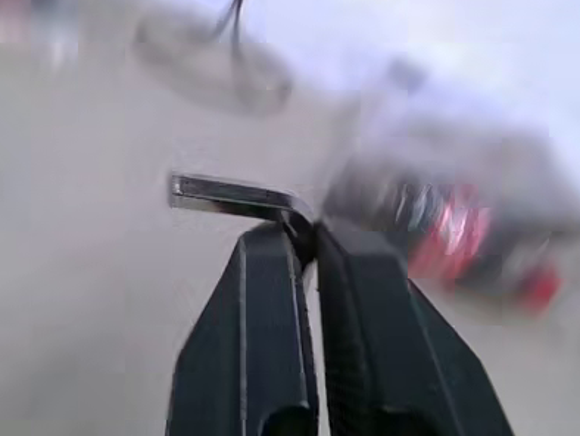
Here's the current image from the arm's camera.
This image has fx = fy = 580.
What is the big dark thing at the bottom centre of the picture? A robot or hand-held gripper's fingers
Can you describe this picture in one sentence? A dark two-fingered gripper holds a small bent metal piece above a pale surface, with blurry objects, some of them red and black, in the background.
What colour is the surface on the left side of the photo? Light grey or beige
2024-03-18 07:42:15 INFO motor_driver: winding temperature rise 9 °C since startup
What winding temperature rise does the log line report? 9 °C
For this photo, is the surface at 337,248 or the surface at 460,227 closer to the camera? The surface at 337,248
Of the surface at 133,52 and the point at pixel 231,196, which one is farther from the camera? The surface at 133,52
